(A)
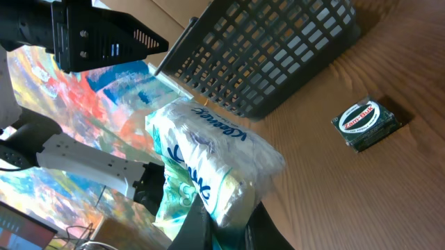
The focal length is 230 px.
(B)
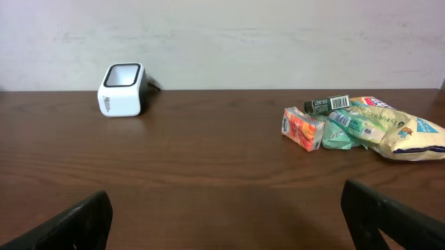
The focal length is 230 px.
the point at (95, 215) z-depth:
79mm
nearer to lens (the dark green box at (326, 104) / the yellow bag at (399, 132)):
the yellow bag
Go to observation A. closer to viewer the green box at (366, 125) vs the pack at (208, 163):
the pack
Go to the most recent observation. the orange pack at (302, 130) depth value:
369mm
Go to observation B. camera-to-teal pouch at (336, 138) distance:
370mm
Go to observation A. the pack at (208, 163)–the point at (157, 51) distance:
306mm
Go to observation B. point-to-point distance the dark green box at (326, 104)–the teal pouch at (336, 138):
61mm
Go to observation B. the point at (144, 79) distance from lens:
535mm
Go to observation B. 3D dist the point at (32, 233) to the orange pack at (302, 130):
360mm
